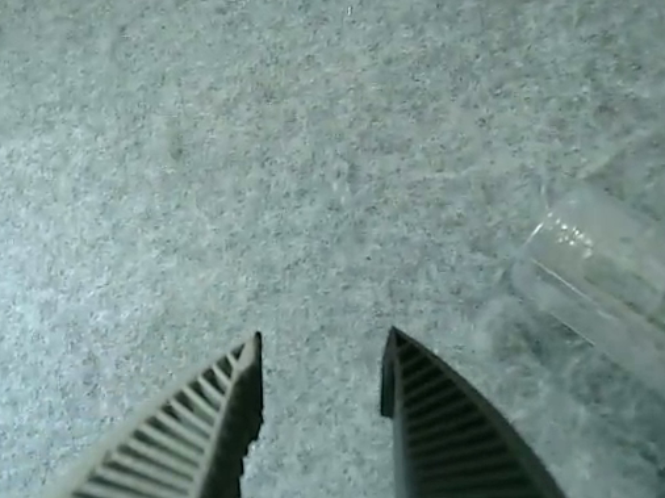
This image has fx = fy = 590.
the bottle at (x=635, y=301) range from camera	21cm
real distance the spot at pixel (x=659, y=70) to the bottle at (x=635, y=301)	9cm
depth at the spot at pixel (x=628, y=363)	20cm
distance from camera to the spot at pixel (x=267, y=385)	25cm
d(the spot at pixel (x=267, y=385), the spot at pixel (x=422, y=205))	10cm
